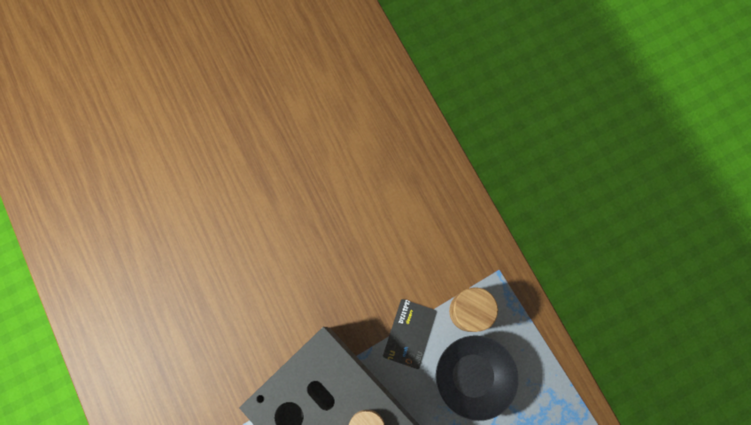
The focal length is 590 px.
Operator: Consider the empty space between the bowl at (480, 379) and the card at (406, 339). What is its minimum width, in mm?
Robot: 34 mm
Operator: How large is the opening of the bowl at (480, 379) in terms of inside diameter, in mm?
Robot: 107 mm
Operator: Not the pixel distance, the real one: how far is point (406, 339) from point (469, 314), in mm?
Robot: 110 mm
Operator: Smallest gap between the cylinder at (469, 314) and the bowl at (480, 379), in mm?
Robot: 4 mm
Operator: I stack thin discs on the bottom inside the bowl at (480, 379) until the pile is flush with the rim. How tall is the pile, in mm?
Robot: 33 mm
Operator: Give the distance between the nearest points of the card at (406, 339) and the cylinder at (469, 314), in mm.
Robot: 17 mm
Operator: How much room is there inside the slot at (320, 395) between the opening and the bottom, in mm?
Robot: 39 mm
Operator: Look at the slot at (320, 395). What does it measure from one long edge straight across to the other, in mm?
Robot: 21 mm
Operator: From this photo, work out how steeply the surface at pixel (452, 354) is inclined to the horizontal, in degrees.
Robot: 49°
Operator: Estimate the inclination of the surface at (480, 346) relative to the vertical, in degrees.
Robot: 43°
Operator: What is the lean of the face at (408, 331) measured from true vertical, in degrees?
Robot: 90°
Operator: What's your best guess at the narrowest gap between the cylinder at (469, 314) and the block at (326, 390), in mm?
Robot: 130 mm
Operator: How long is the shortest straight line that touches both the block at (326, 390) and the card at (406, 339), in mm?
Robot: 26 mm
